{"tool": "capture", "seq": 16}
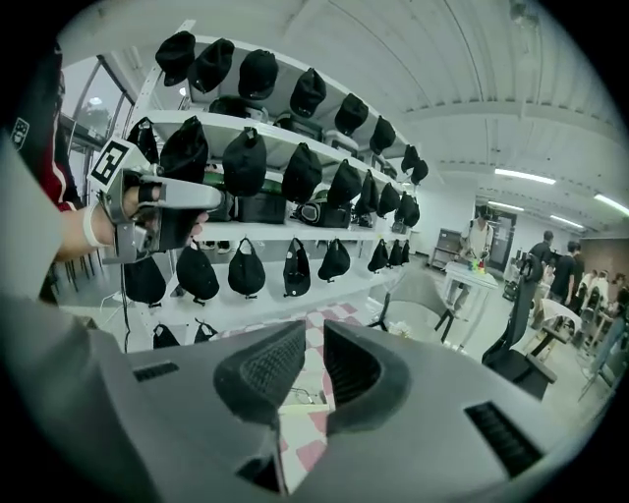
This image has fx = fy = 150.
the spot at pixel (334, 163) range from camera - 74.8 centimeters
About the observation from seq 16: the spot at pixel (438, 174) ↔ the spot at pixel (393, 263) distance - 352.3 centimeters
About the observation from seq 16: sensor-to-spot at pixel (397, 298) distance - 101.5 centimeters
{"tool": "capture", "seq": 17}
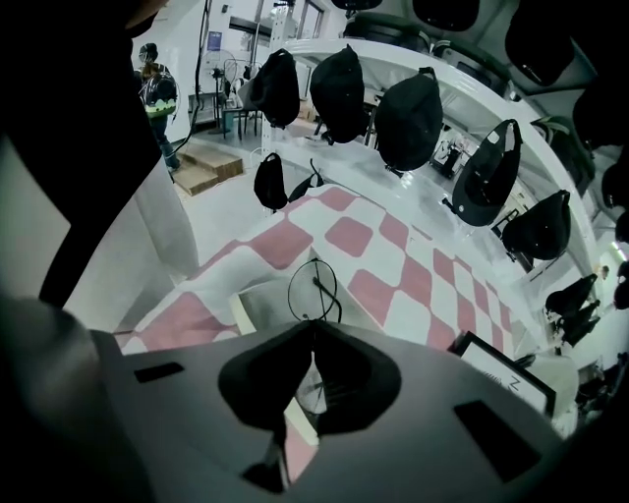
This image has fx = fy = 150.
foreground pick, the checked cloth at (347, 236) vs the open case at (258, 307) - the open case
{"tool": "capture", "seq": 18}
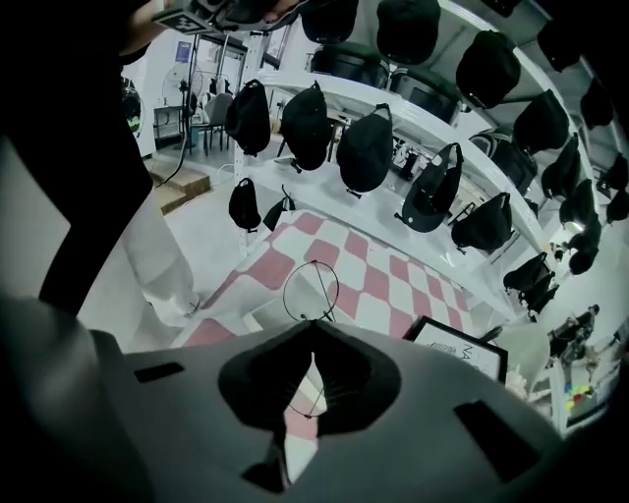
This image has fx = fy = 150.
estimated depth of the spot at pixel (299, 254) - 30.6 centimeters
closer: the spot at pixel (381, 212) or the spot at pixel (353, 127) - the spot at pixel (353, 127)
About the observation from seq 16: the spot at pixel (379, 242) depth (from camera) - 103.1 centimeters
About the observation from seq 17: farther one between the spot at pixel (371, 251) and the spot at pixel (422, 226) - the spot at pixel (422, 226)
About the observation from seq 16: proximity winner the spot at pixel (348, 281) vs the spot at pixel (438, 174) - the spot at pixel (348, 281)
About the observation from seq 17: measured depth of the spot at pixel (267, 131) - 45.4 centimeters
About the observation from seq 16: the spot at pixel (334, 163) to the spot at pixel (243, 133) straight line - 49.8 centimeters
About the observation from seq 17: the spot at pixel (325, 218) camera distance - 26.2 centimeters
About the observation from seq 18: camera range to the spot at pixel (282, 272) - 26.6 centimeters
